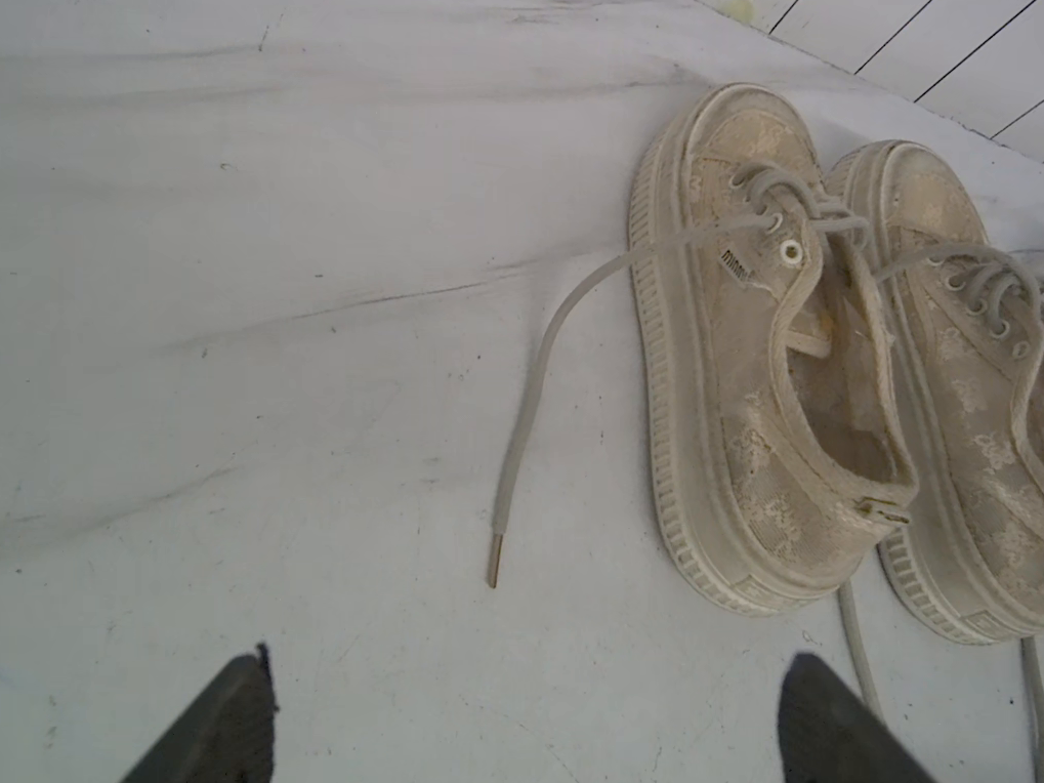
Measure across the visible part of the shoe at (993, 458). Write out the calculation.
True span ≈ 23.2 cm
Edges: (921, 147), (1034, 634)
Span in the image = √((1034 - 921)² + (634 - 147)²) = 500 px
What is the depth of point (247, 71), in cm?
30.4
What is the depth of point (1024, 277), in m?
0.310
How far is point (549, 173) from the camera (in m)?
0.345
